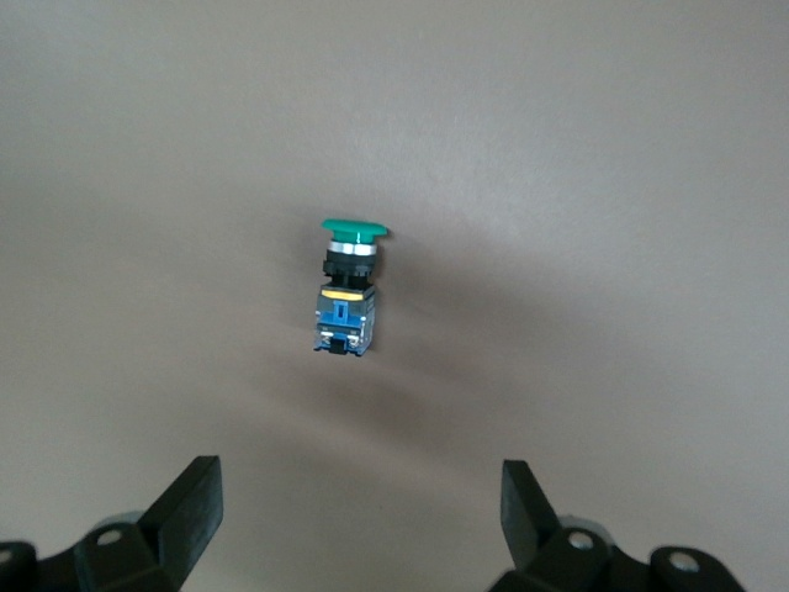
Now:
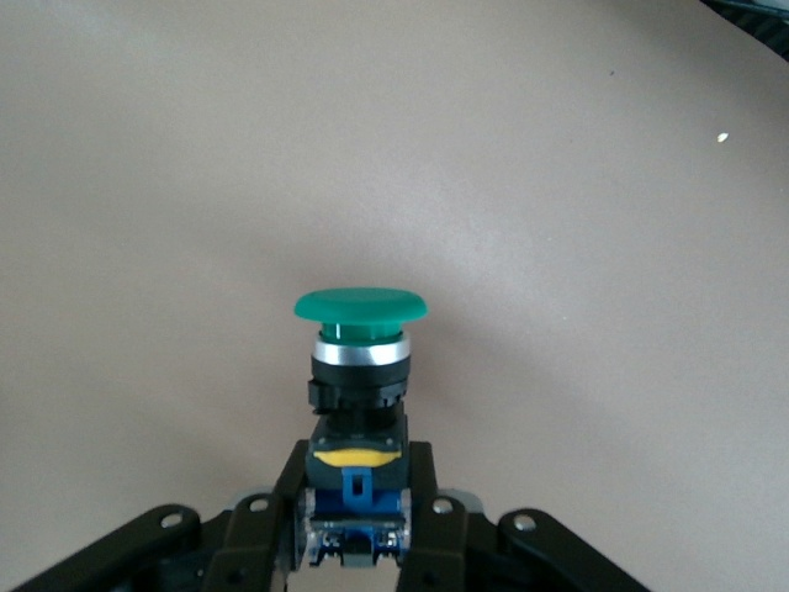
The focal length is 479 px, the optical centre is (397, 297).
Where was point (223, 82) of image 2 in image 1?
out of view
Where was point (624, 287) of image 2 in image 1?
[512, 72]
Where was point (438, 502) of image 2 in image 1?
on the gripper
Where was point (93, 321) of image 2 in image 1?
out of view
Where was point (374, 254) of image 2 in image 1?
[243, 102]
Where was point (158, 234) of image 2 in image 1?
[34, 136]
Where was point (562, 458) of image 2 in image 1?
[486, 277]
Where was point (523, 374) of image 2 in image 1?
[424, 194]
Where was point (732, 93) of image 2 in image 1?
out of view
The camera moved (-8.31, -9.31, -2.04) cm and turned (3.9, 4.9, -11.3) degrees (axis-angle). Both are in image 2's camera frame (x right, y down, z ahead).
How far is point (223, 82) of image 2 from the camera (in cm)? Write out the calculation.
Same point in image 1: out of view, so can't triangulate
Estimated depth ≈ 31.5 cm
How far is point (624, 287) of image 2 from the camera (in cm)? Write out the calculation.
Same point in image 1: (512, 72)
Lens distortion: small
Without the rotation = (512, 72) rotated by (-3.9, -4.9, 11.3) degrees = (504, 136)
Disparity in y = 136 - 287 = -151 px
Pixels from centre = 136 - 297 = -161 px
Depth = (focal length * move down - pixels from centre * move ahead) / disparity = (479 * (-9.31) - (-161) * (-2.04)) / (-151) = (-4459.49 - 328.44) / (-151) = -4787.93 / (-151) = 31.7 cm
